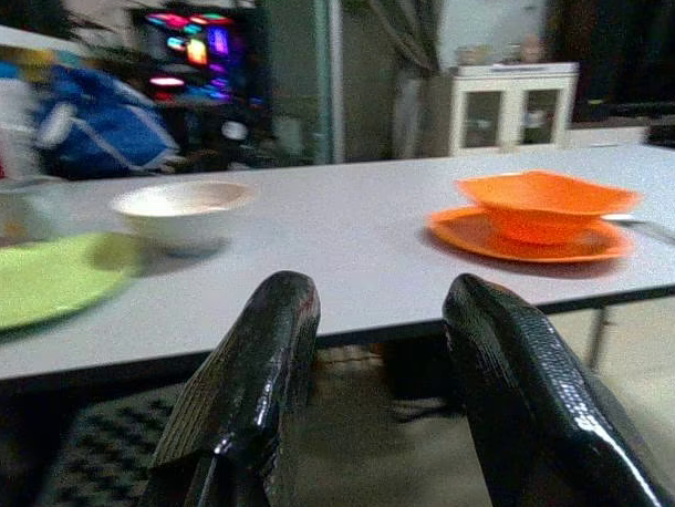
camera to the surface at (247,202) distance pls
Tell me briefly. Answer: Depth: 0.519 m.
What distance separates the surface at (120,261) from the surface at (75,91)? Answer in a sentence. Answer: That's roughly 0.694 m.
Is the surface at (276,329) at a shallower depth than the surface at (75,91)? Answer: Yes.
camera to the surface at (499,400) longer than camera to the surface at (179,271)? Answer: No.
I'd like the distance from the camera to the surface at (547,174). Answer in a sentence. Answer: It's 0.605 m away.
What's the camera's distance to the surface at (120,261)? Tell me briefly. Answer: Roughly 0.485 m from the viewpoint.
